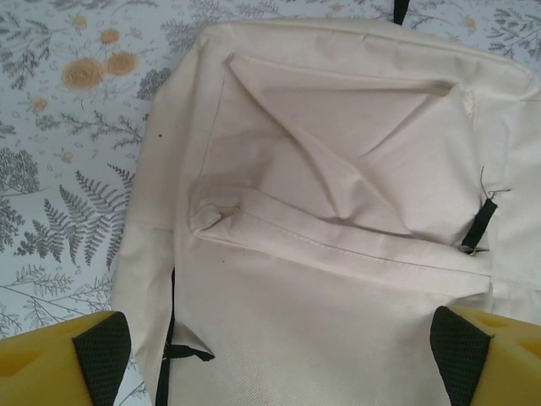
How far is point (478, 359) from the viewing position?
7.4cm

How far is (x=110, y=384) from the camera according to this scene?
0.085 metres

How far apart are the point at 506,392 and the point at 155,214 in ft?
0.947

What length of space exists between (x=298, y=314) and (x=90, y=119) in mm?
279

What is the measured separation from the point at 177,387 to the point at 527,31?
1.867 feet

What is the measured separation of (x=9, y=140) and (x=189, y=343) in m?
0.267

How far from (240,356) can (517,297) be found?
0.777ft

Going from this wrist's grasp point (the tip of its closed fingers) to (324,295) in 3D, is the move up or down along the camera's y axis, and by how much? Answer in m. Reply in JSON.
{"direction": "down", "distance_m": 0.033}

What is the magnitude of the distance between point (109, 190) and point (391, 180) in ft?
0.841

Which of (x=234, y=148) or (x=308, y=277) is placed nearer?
(x=308, y=277)

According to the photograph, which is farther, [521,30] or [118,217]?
[521,30]

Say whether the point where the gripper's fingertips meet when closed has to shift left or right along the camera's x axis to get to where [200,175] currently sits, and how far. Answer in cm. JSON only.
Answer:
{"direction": "left", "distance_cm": 6.5}

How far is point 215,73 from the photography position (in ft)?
1.007

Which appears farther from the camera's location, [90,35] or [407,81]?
[90,35]

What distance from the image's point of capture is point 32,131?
1.054 ft

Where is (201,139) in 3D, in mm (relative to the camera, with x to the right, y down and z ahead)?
(-65, -57, 297)

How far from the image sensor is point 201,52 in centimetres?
31.1

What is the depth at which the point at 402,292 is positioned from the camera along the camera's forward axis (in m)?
0.247

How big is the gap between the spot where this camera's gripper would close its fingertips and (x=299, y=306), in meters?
0.147

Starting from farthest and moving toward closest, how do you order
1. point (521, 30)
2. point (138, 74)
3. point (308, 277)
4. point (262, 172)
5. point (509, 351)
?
point (521, 30) → point (138, 74) → point (262, 172) → point (308, 277) → point (509, 351)

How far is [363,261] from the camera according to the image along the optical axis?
0.247m

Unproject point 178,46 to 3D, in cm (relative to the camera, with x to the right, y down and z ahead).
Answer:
(-10.6, -17.7, 36.8)

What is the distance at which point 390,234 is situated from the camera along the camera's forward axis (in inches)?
10.13

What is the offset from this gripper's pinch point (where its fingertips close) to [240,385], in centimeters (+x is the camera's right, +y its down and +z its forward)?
(-2.4, 8.6, 12.3)

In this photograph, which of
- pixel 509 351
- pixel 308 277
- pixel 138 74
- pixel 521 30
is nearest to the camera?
pixel 509 351

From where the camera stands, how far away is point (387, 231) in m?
0.257

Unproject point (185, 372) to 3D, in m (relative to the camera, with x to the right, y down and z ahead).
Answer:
(-0.061, 0.118, 0.228)
